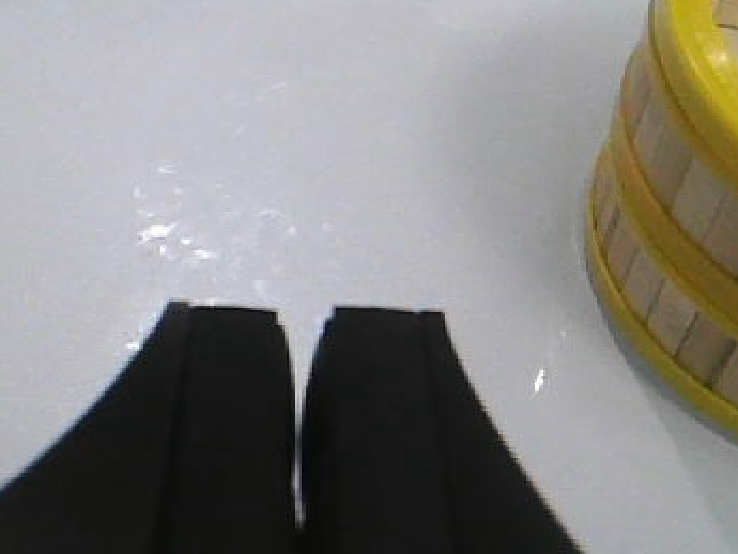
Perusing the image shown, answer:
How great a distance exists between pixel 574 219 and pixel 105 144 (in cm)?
23.4

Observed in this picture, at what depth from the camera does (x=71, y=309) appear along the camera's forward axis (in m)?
0.464

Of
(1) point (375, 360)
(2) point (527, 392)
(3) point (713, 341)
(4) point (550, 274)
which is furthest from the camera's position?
(4) point (550, 274)

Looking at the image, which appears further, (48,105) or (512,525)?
(48,105)

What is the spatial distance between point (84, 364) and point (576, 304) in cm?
21.7

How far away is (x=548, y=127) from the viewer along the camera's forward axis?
0.541 m

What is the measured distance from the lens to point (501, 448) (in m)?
0.096

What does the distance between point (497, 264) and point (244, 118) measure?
0.150m

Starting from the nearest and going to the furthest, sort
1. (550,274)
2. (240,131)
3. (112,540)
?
(112,540) < (550,274) < (240,131)

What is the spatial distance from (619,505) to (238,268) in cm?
18.7

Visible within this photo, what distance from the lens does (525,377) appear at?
457 mm

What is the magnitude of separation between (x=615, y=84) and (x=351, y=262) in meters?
0.184

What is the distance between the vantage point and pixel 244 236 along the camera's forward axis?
49.1cm

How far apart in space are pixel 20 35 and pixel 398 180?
23.0cm

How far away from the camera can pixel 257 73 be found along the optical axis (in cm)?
55.3

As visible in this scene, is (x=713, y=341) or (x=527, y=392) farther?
(x=527, y=392)

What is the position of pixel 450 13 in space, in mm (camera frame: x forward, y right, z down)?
(587, 47, -149)

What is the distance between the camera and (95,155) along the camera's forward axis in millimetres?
515

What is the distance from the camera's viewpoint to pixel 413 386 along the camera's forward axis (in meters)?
0.104

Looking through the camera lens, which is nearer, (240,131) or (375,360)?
(375,360)

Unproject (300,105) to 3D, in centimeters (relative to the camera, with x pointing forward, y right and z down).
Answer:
(54.1, -3.6, -8.9)

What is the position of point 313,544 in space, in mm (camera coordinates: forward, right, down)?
(88, -5, 21)

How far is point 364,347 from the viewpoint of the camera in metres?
0.110
